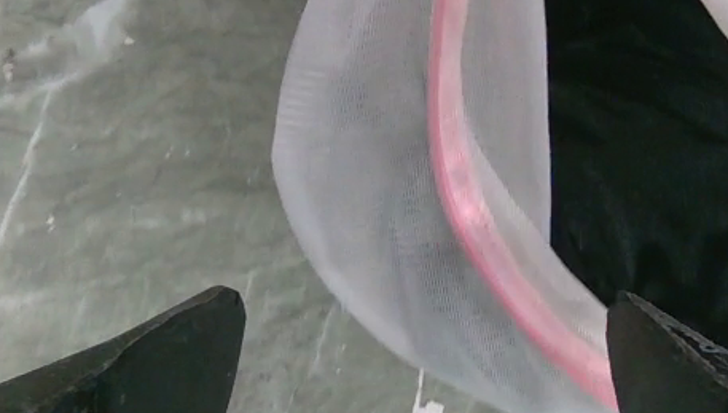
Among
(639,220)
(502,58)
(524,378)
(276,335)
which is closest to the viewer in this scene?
(502,58)

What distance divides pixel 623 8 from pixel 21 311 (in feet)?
0.658

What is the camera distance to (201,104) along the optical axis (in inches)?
8.60

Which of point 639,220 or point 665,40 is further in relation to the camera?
point 639,220

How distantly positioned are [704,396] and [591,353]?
0.088 meters

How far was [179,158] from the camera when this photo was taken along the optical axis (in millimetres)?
220

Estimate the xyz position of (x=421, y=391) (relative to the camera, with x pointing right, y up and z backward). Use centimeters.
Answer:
(2.3, -7.2, -26.4)

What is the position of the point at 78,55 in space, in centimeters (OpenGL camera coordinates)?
(-8.0, 4.3, -20.6)

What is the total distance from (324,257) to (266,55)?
2.66 inches

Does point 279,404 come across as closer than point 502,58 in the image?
No

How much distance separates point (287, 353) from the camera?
9.61 inches

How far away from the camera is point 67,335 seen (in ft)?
0.727

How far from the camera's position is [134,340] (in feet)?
0.369

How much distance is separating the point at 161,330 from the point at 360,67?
0.088 m

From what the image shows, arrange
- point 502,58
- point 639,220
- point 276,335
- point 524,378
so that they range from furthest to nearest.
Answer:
1. point 276,335
2. point 639,220
3. point 524,378
4. point 502,58

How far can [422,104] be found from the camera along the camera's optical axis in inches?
6.78

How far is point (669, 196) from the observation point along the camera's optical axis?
218mm

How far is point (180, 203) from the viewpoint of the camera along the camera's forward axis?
223 mm

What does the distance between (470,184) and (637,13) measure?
81mm

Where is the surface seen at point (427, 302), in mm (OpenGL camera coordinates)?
(18, -27, -192)

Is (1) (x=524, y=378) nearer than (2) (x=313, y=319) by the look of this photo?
Yes

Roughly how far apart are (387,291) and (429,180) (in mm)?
38

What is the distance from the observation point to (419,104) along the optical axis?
17.3 cm
